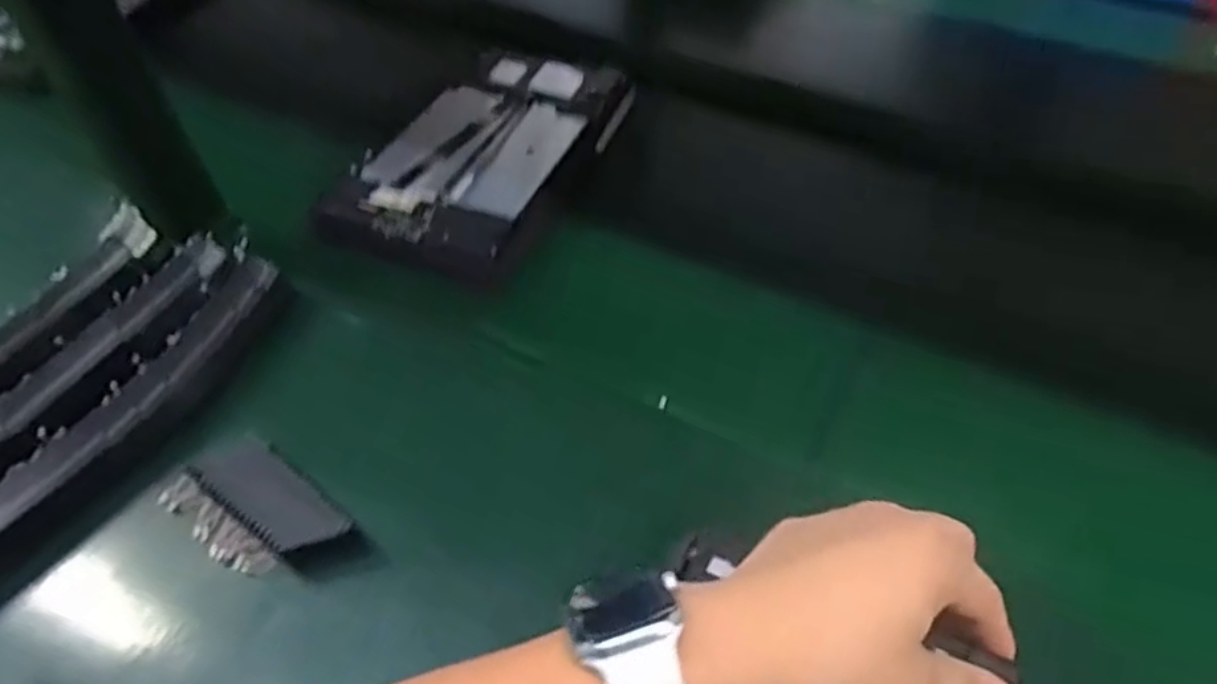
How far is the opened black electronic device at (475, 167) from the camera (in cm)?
60.1
